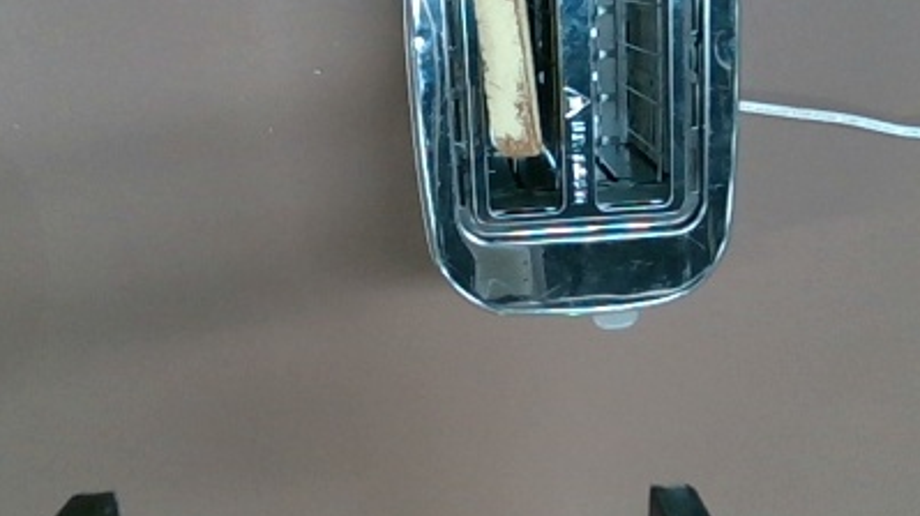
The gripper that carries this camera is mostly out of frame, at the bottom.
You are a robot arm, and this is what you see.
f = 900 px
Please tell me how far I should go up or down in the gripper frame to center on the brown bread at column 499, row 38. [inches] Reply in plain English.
The up/down move of the end effector in its own frame that lines it up with the brown bread at column 499, row 38 is 3.8 in up.

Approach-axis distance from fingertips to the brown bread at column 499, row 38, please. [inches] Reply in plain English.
Only counting the approach direction, the brown bread at column 499, row 38 is forward of the fingertip plane by 10.3 in.

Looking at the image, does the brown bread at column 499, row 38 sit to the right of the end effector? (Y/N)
Y.

